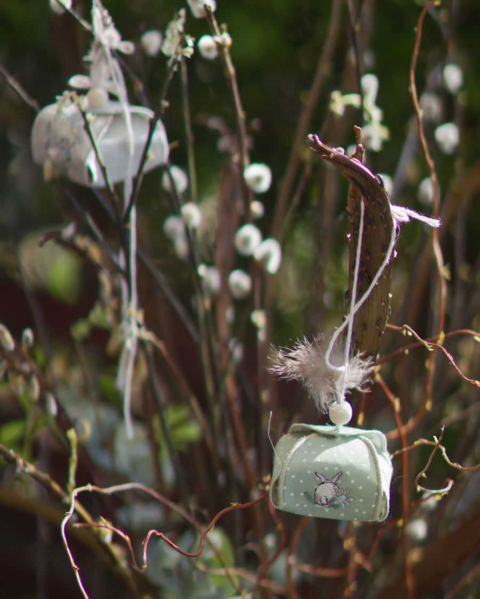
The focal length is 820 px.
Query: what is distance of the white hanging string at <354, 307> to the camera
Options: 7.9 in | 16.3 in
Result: 16.3 in
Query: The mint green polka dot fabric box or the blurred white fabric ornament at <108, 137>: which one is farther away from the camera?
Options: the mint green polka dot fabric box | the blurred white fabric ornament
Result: the blurred white fabric ornament
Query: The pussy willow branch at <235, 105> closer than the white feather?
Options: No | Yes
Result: No
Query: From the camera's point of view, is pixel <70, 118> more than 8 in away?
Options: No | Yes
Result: Yes
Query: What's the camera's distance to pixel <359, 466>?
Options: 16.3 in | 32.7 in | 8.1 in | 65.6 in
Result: 16.3 in
